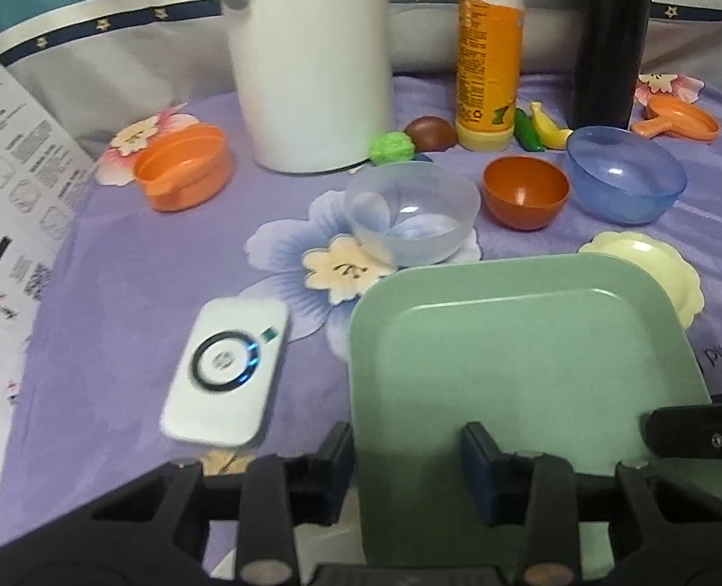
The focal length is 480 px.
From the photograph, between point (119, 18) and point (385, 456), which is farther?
point (119, 18)

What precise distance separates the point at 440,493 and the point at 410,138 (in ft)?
1.11

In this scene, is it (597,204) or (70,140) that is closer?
(597,204)

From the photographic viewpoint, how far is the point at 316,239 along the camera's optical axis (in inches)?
14.07

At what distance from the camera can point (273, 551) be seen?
0.213 ft

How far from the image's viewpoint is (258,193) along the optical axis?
0.41 meters

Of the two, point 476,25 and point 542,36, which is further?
point 542,36

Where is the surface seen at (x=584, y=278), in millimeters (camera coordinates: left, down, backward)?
(-95, -7, -190)

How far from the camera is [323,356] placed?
286mm

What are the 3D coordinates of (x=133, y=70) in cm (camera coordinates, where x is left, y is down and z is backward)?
(27.5, -26.4, -48.3)

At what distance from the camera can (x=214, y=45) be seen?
0.46 metres

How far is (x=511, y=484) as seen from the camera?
0.341 feet

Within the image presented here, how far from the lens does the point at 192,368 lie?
0.877 ft

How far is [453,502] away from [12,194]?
50.1cm

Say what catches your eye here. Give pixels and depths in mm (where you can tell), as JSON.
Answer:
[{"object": "white power bank", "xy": [227, 379], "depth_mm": 261}, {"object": "clear bowl", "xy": [411, 214]}, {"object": "blue bowl", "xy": [625, 171], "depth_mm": 380}, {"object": "orange bottle", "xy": [489, 39], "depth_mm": 338}, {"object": "pale yellow scalloped plate", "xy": [661, 265]}, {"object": "white jug", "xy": [311, 32], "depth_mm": 330}]

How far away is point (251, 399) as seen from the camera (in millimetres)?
252

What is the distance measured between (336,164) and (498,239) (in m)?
0.16

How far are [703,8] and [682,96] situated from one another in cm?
14.8
